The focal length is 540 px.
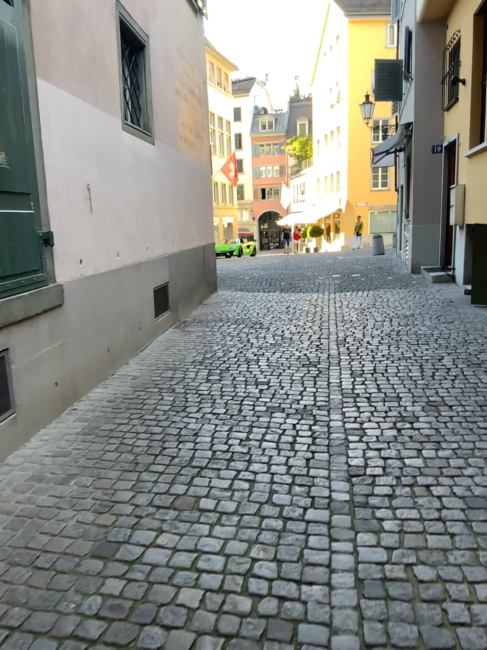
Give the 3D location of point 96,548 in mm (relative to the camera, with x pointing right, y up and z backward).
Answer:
(-578, -911, -2139)

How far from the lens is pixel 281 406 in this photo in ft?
12.4

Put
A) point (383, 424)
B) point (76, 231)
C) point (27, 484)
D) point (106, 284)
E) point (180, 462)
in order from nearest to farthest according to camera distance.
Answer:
1. point (27, 484)
2. point (180, 462)
3. point (383, 424)
4. point (76, 231)
5. point (106, 284)

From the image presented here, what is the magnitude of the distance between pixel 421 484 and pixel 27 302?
2375 mm

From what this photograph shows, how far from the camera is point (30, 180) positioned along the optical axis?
10.3ft

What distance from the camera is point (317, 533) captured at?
2.24 metres

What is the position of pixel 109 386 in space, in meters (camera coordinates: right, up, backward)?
(-1.04, -0.53, -4.22)

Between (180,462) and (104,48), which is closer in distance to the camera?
(180,462)

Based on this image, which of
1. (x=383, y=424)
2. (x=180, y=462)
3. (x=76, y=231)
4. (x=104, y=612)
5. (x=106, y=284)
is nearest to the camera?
(x=104, y=612)

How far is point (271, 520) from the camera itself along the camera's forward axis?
2338mm

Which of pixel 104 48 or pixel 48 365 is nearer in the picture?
pixel 48 365

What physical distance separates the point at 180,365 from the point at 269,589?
2965 millimetres

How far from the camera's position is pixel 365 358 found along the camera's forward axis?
4.92 meters

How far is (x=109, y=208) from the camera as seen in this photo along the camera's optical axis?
470 centimetres

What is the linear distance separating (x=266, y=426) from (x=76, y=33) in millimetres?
3183

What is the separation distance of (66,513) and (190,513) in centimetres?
55

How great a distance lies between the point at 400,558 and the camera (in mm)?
2045

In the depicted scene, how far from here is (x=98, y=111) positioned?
448 cm

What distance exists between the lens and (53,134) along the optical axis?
3607 mm

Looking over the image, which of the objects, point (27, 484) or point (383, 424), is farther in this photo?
point (383, 424)

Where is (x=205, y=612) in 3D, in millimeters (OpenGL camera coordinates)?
(-123, -977, -1798)

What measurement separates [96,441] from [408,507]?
1.77 metres

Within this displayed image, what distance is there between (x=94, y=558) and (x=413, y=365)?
10.8ft
